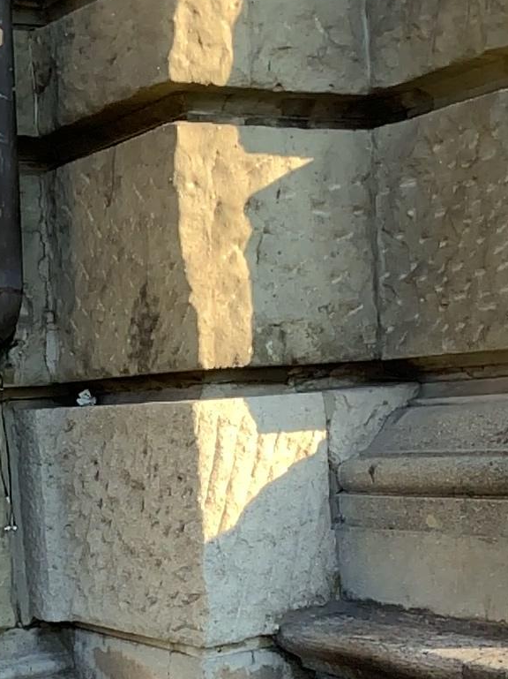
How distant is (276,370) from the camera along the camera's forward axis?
2.47 m

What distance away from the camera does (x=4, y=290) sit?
2891 mm

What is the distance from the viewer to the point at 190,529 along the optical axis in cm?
258

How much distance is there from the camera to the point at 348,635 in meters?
2.45

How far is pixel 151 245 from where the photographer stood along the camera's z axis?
2643mm

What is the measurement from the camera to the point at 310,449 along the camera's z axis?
2.63m

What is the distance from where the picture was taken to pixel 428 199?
2669 mm

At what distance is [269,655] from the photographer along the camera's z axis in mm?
2562

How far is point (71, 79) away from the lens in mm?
2905
